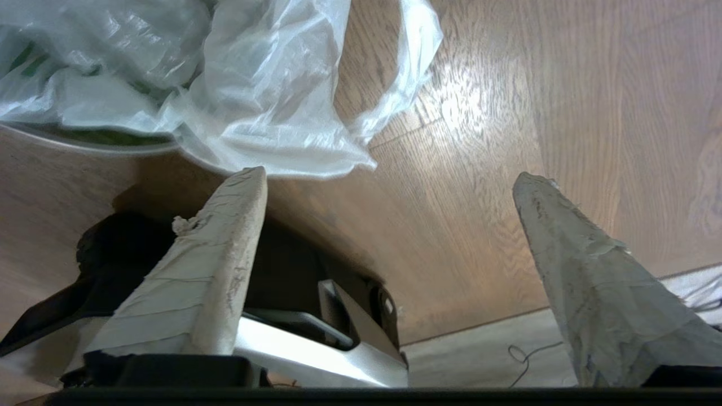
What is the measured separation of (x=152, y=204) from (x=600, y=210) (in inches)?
35.08

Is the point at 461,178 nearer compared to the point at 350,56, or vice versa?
the point at 350,56

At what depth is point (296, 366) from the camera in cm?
58.8

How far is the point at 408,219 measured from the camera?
74.1 centimetres

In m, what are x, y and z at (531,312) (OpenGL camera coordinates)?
(0.479, -0.307, -1.027)

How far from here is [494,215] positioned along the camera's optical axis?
2.452 ft

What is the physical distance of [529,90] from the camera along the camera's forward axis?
552 mm

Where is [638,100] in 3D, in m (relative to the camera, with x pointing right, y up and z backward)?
(0.440, 0.167, -0.570)

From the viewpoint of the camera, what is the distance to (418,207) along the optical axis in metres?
0.718

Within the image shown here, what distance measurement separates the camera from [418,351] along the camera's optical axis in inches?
46.74

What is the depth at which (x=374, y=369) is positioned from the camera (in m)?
0.656

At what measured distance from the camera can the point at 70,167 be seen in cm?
59.6

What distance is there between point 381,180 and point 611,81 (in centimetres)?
39.3

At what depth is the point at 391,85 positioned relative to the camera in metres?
0.533

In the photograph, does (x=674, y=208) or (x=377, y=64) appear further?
(x=674, y=208)

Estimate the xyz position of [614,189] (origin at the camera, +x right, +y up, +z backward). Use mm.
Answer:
(496, 30, -708)

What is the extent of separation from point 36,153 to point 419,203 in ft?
2.136

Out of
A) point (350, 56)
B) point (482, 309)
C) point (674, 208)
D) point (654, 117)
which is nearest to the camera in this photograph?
point (350, 56)

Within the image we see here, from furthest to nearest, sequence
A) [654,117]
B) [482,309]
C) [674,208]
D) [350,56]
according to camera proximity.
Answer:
1. [482,309]
2. [674,208]
3. [654,117]
4. [350,56]

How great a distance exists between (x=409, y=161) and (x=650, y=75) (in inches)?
15.19

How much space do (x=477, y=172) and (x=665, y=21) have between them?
1.081ft

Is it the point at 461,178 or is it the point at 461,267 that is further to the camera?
the point at 461,267

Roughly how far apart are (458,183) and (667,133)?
14.24 inches
